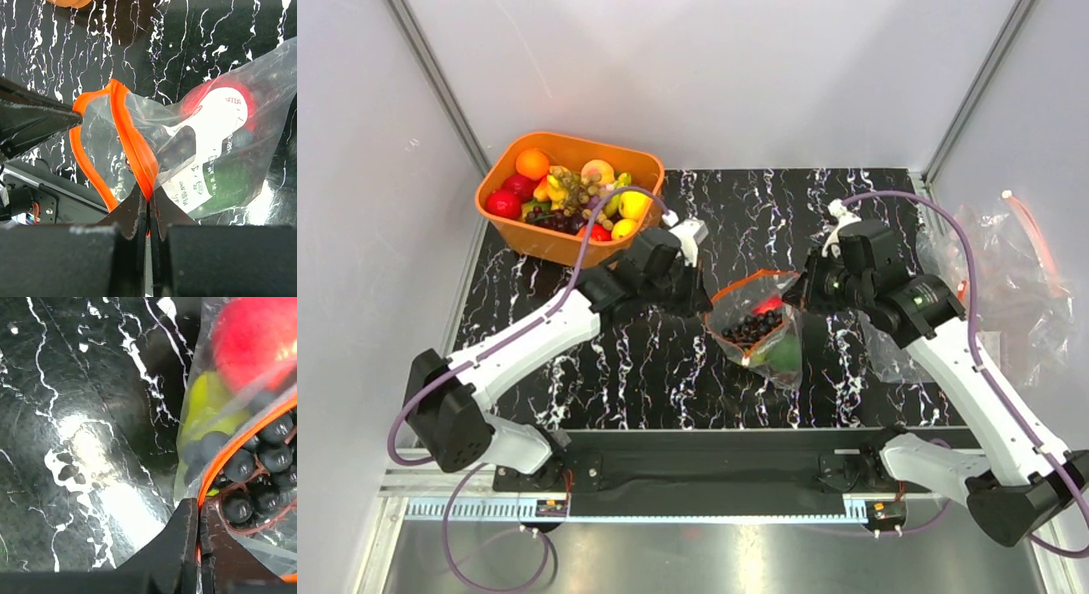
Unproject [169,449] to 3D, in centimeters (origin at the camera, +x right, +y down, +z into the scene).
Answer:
(1.9, 0.4, 33.9)

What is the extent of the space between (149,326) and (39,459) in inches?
5.46

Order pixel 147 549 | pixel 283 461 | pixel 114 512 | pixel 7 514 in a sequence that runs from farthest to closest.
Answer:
pixel 114 512, pixel 7 514, pixel 283 461, pixel 147 549

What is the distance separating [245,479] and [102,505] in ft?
0.497

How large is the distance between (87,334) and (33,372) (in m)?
0.051

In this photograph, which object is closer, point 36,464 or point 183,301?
point 36,464

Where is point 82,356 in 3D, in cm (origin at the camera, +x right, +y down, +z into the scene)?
(-5.0, -6.9, 31.5)

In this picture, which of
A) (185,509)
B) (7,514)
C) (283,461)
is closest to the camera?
(185,509)

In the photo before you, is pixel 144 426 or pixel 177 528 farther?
pixel 144 426

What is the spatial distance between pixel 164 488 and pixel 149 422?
0.058 m

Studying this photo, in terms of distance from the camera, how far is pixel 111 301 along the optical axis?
0.320 m

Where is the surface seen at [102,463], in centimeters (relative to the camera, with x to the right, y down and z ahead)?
(-3.6, 1.5, 32.3)

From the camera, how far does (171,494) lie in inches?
13.45

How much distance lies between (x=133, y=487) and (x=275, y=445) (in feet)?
0.506

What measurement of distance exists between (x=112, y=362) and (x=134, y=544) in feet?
0.497

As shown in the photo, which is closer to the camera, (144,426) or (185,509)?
(185,509)

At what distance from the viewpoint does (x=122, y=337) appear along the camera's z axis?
1.062 feet

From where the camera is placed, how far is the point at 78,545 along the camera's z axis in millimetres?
319

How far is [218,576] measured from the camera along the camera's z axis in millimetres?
78

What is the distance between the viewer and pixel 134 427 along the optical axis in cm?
32.9

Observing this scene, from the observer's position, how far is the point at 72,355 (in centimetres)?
31.3

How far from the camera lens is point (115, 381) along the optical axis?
0.323 m

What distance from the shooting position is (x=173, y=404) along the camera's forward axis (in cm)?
33.8
